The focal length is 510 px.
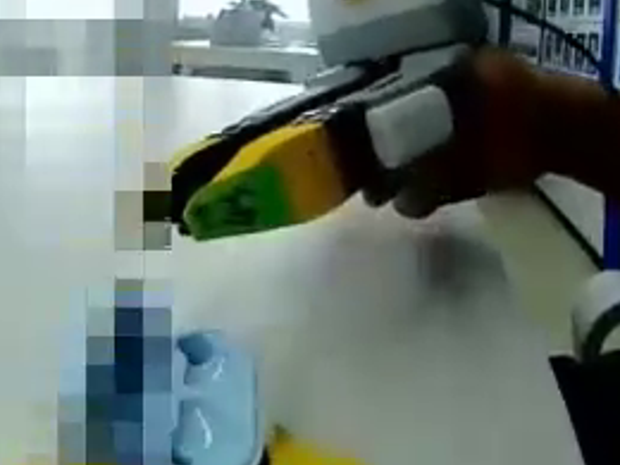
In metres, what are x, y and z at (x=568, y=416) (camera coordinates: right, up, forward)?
(0.094, -0.064, 0.152)

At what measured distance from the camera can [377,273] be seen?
0.24 m

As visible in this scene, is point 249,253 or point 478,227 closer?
point 249,253

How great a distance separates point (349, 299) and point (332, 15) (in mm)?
126

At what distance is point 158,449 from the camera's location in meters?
0.09

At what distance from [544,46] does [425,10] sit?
347.1 cm

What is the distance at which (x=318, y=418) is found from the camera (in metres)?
0.14

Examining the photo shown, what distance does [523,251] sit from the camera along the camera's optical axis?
7.525 ft

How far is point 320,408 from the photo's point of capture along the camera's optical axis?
14.9 centimetres

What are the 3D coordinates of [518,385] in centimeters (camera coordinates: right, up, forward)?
(7.8, -5.5, 16.7)

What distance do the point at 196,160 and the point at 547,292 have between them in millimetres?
2082

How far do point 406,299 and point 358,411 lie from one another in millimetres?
77

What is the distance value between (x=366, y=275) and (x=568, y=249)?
8.289 feet

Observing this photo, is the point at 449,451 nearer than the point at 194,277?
Yes

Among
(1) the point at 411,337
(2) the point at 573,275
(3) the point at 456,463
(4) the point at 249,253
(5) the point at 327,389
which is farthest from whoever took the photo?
(2) the point at 573,275

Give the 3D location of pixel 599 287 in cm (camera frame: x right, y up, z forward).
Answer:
(30.1, -5.9, 45.3)

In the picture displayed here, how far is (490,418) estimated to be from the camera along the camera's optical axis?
151 millimetres

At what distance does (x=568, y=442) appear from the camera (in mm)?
140

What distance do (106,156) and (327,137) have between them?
26.4 centimetres

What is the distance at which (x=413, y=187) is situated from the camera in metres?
0.25

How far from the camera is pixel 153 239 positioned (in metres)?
0.24

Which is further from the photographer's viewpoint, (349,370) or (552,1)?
(552,1)

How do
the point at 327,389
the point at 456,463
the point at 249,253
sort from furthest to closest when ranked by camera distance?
1. the point at 249,253
2. the point at 327,389
3. the point at 456,463
